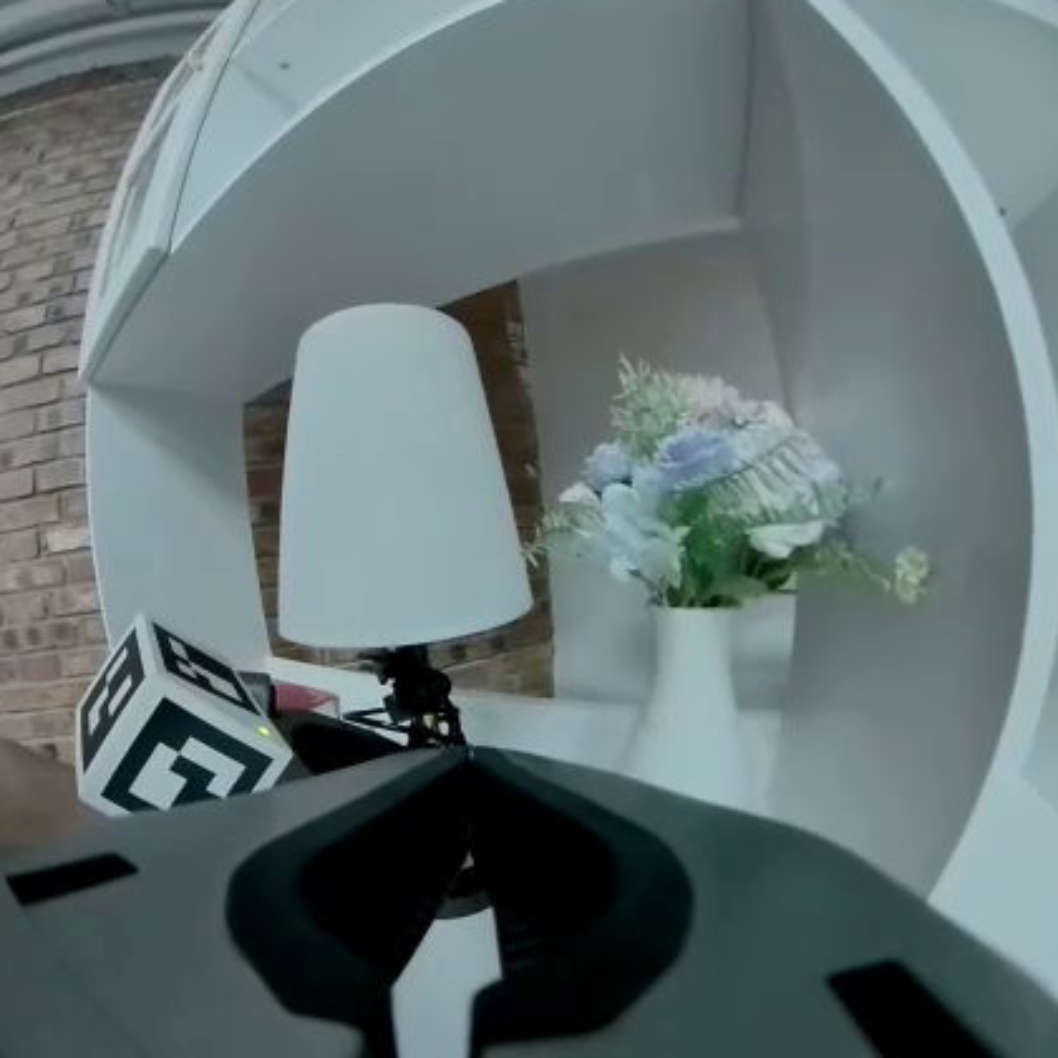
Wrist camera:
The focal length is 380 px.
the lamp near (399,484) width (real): 116 mm
